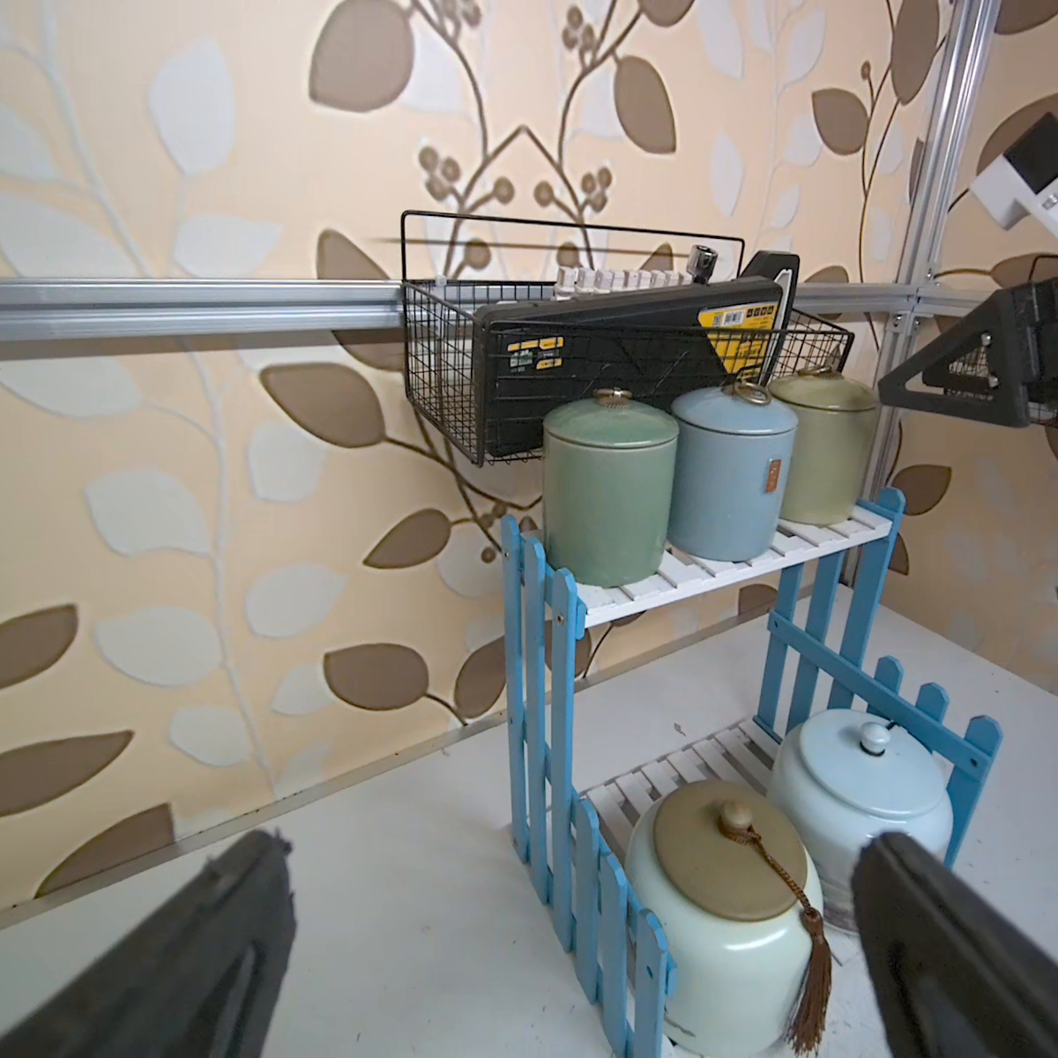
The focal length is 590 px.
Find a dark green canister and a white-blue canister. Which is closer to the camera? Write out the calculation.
Dark green canister: pixel (611, 443), depth ≈ 31.6 cm
White-blue canister: pixel (734, 424), depth ≈ 35.2 cm
Compare the depths: 31.6 < 35.2
Answer: dark green canister
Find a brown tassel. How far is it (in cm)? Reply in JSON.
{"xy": [811, 1019], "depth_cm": 35.9}
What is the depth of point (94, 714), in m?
0.459
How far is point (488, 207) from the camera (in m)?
0.494
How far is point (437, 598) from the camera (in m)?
0.595
